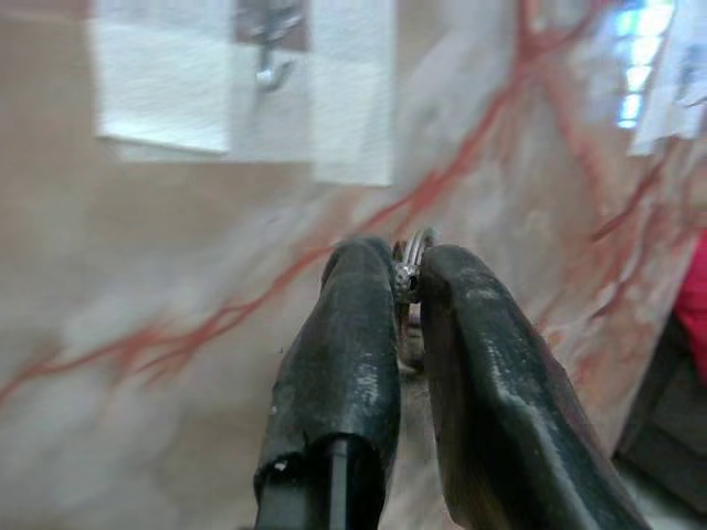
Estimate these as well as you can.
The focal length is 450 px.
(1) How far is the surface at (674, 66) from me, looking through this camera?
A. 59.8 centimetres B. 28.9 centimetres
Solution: B
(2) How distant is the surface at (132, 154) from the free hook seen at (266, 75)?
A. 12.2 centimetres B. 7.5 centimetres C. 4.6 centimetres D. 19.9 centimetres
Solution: C
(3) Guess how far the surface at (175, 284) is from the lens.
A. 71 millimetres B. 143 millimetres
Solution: B
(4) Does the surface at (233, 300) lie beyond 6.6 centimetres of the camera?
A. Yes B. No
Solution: A
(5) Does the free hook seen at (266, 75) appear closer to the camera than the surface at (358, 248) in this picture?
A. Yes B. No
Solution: B
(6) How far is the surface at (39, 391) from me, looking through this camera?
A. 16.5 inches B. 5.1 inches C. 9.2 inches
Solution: B
